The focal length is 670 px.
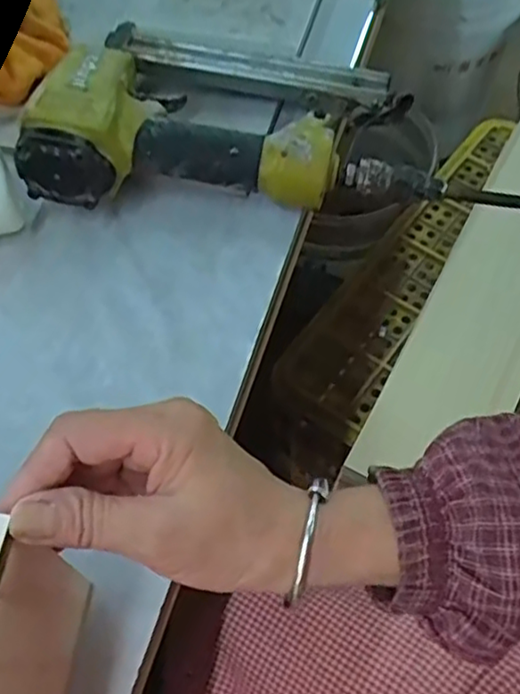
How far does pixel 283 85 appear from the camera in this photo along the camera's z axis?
1.582ft

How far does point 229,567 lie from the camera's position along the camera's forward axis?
241 millimetres

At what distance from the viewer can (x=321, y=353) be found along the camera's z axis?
82.7cm

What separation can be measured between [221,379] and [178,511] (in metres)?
0.163

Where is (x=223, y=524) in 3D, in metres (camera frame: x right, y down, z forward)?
(-0.013, 0.063, 0.238)

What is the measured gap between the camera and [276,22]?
0.550 metres

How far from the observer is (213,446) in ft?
0.810

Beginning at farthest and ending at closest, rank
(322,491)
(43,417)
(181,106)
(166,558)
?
(181,106) → (43,417) → (322,491) → (166,558)

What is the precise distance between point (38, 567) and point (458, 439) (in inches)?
6.97

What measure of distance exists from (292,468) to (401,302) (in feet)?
1.033

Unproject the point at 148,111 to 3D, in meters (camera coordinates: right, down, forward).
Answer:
(-0.072, -0.151, 0.438)

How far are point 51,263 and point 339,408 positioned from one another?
17.71 inches

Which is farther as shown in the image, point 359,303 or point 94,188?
point 359,303

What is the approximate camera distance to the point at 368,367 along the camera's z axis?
83.7cm

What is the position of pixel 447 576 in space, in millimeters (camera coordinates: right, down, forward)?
(71, 87, 254)

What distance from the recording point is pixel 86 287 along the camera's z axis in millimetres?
433

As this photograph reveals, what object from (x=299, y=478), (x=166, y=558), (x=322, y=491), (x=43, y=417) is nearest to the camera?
(x=166, y=558)

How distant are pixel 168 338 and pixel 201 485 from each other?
18.3 cm

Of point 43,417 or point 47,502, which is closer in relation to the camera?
point 47,502

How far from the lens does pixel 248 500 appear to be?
0.788ft

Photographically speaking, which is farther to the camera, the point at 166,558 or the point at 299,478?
the point at 299,478

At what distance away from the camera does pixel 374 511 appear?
259 millimetres

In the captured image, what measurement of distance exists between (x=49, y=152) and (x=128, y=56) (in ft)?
0.338
